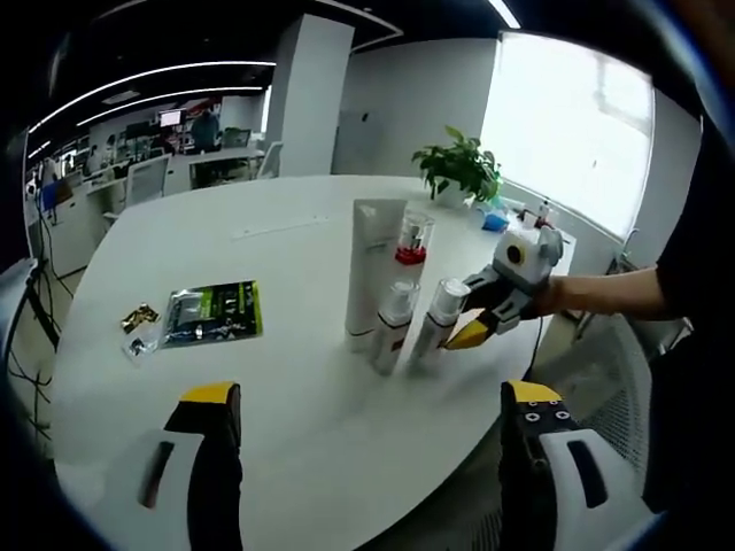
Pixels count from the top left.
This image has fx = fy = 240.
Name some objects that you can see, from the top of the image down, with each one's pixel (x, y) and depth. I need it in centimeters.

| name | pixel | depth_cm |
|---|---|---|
| gray mesh chair | [232, 137] | 288.6 |
| gray mesh chair | [269, 168] | 179.6 |
| green potted plant | [455, 173] | 91.2 |
| blue tissue pack | [496, 223] | 82.7 |
| white squeeze tube | [377, 224] | 21.2 |
| red and clear bottle | [410, 256] | 25.6 |
| white squeeze tube | [449, 299] | 23.2 |
| white squeeze tube | [395, 311] | 22.5 |
| black and green packet | [226, 311] | 30.5 |

